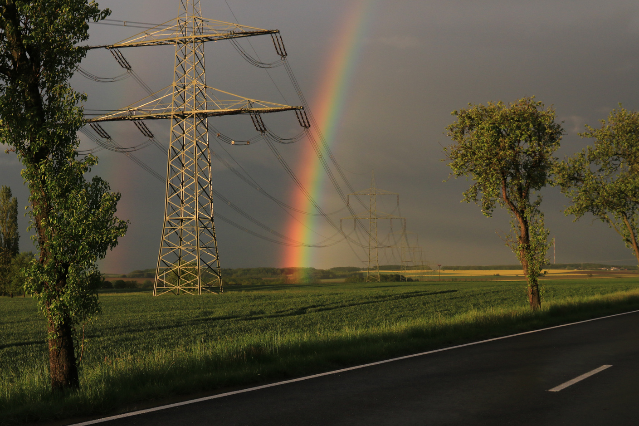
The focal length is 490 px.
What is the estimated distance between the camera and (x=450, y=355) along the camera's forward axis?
39.6 feet

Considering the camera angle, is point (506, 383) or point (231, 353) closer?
point (506, 383)

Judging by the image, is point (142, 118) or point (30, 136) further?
point (142, 118)

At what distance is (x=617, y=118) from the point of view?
3618 cm

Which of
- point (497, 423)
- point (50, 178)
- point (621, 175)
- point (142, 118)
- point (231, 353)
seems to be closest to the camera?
point (497, 423)

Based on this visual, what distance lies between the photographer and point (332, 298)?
47190 millimetres

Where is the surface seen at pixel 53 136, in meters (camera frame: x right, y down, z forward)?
(-4.73, -1.35, 8.64)

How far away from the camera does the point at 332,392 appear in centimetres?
834

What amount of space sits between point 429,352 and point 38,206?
9539mm

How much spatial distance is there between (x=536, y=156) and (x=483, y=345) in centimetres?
1372

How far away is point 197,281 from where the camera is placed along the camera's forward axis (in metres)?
49.5

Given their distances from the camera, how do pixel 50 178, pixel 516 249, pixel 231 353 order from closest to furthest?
1. pixel 50 178
2. pixel 231 353
3. pixel 516 249

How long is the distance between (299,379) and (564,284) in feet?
252

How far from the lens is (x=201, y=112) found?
43.1m

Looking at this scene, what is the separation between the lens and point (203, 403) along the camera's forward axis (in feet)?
25.3

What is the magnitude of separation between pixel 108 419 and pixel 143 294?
61.5m

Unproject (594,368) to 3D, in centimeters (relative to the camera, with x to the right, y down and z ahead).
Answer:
(580, 327, 1020)

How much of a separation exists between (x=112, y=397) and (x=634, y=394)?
337 inches

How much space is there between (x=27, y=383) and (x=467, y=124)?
21970 millimetres

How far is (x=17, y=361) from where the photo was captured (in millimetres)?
16791

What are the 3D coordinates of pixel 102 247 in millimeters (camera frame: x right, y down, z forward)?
(-3839, 619, 8603)

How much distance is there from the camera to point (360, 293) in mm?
55773

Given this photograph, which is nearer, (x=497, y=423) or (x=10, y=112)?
(x=497, y=423)
